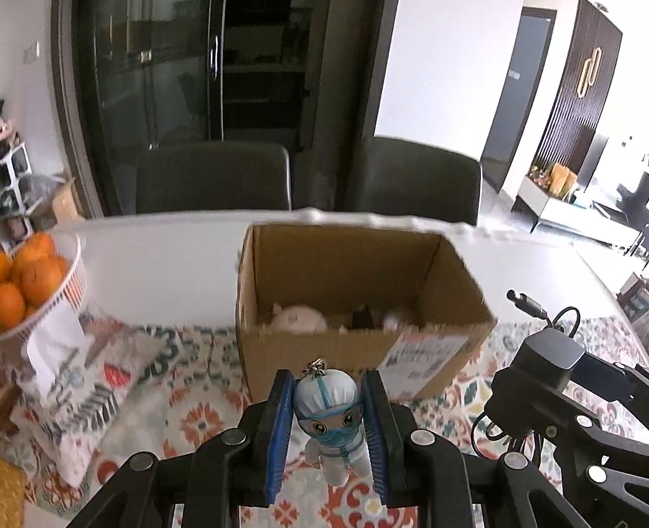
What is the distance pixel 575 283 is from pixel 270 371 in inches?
30.15

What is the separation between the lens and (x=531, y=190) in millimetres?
2255

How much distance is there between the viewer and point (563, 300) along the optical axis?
54.2 centimetres

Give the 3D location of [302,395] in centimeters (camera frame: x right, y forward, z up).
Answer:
(-0.8, 10.7, -4.8)

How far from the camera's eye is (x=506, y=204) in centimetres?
268.4

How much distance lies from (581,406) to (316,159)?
5.670 ft

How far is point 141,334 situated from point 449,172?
0.828 meters

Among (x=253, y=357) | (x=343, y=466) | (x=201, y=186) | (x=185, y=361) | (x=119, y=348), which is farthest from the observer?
(x=201, y=186)

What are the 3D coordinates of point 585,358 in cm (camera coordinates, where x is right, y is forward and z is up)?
(14.1, 11.8, -4.5)

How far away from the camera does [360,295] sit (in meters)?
0.422

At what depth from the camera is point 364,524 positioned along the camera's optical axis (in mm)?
236

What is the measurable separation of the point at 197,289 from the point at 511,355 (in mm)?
516

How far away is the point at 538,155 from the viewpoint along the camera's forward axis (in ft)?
7.235

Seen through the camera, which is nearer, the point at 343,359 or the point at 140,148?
the point at 343,359

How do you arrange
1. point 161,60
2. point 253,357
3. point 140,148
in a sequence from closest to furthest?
point 253,357 < point 161,60 < point 140,148

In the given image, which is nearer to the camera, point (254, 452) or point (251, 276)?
point (254, 452)

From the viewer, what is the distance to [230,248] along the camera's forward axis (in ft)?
1.779

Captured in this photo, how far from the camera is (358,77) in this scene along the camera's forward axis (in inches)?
53.04

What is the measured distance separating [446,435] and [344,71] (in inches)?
61.46

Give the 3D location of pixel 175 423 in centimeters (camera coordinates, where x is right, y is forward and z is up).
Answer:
(-17.6, 29.8, -18.1)

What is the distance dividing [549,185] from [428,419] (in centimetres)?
274.0

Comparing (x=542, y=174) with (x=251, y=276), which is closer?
(x=251, y=276)

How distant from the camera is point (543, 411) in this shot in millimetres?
88
